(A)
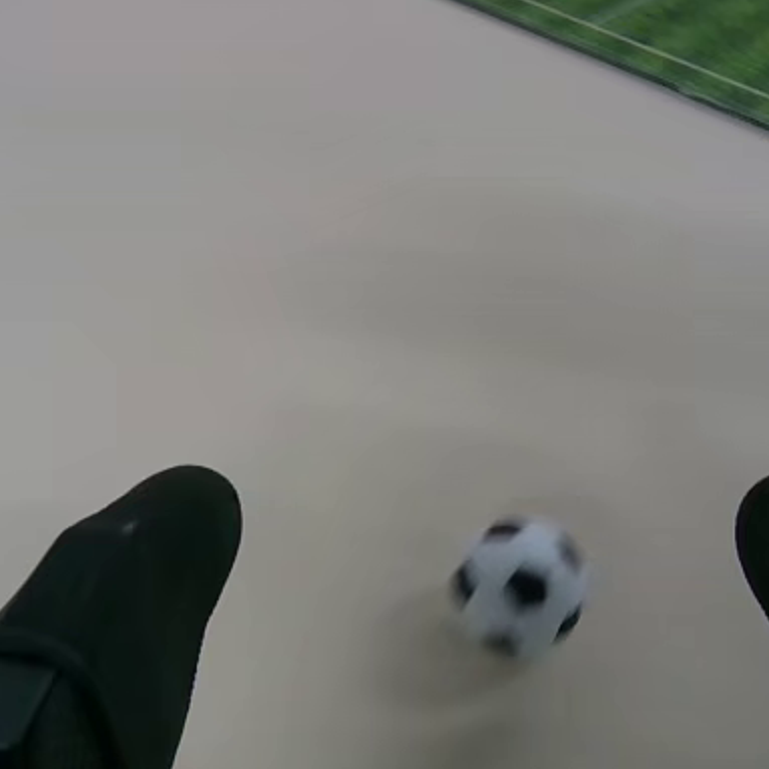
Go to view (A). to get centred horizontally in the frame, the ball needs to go left.
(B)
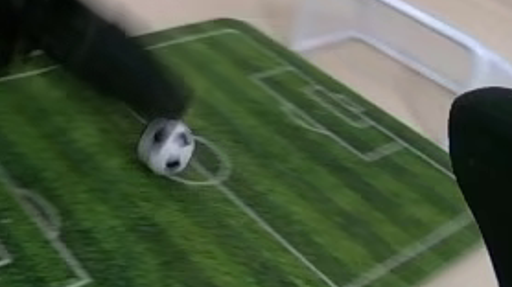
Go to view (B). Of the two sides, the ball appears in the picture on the left.
